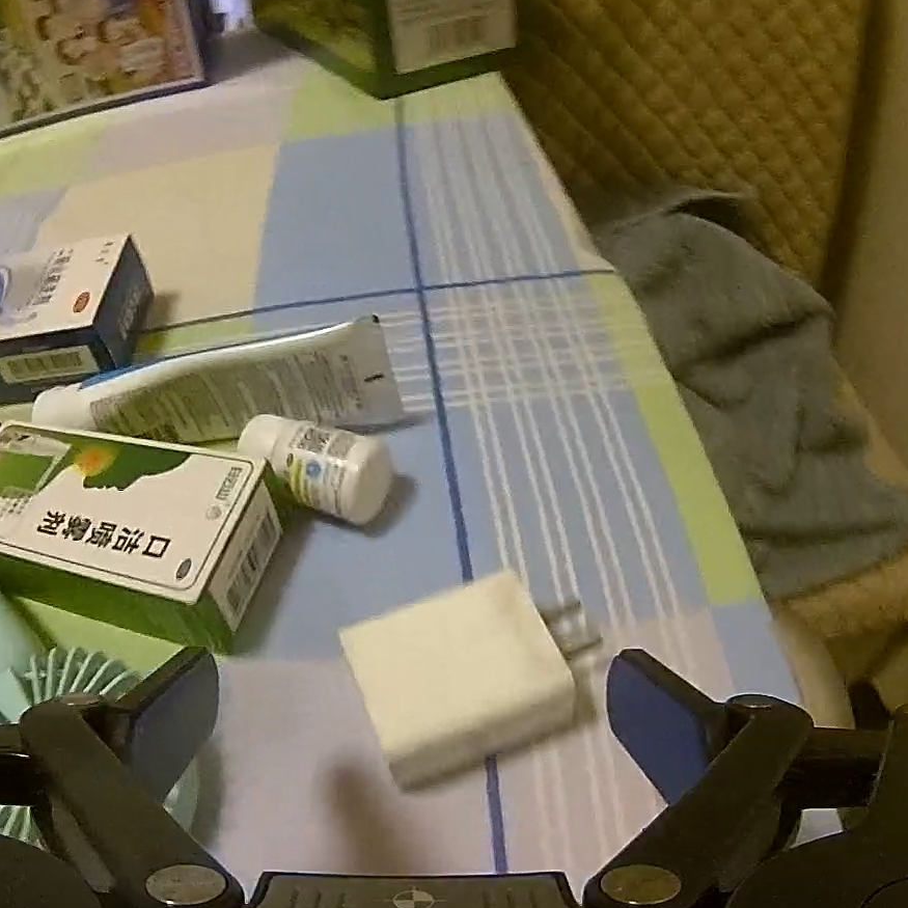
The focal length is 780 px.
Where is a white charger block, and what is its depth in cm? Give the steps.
Position in the image: (463, 677)
Edges: (368, 712), (553, 640)
Size in pixels = √((553 - 368)² + (712 - 640)²) = 199 px
Real size ≈ 5.1 cm
Distance from the camera = focal length × real size / size in pixels = 780 × 5.1 / 199 = 20.0 cm
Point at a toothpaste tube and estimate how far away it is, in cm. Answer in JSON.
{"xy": [330, 373], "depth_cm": 26.4}
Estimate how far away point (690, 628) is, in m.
0.222
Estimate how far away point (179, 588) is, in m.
0.211
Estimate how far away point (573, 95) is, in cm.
64.7
